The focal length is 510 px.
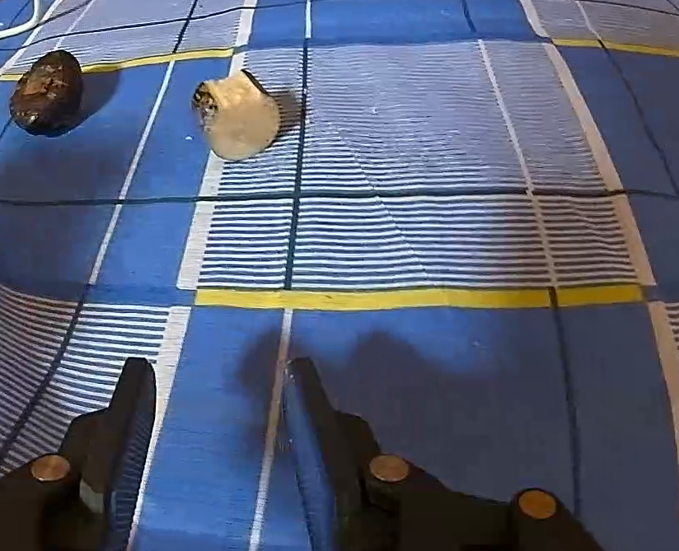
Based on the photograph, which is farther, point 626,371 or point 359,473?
point 626,371

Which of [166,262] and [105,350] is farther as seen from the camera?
[166,262]

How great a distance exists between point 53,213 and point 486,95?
205 mm

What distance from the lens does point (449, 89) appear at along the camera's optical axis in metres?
0.222

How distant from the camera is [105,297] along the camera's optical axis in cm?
17.2

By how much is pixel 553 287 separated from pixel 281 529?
11.5 cm

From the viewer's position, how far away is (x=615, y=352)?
0.149m

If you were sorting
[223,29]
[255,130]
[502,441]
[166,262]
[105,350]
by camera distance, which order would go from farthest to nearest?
[223,29], [255,130], [166,262], [105,350], [502,441]

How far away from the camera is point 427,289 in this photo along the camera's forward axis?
0.549 ft

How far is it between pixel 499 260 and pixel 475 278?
1.2 centimetres

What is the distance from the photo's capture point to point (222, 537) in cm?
12.5

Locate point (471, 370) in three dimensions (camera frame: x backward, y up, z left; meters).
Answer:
(-0.151, -0.029, -0.041)

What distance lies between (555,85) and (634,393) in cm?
14.9

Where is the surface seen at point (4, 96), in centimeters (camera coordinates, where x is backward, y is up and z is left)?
(-24.7, 11.0, 20.2)

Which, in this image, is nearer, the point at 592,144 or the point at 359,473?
the point at 359,473

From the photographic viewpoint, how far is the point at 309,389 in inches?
4.19

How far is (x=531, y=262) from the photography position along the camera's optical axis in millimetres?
171

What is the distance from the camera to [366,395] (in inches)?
5.86

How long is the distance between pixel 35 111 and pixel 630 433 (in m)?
0.287

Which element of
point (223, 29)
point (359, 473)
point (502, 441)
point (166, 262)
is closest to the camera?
point (359, 473)

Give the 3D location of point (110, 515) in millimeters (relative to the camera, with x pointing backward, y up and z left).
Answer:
(-66, -38, 33)

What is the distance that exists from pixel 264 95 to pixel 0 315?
0.137 m

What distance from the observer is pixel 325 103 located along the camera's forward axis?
0.733 ft
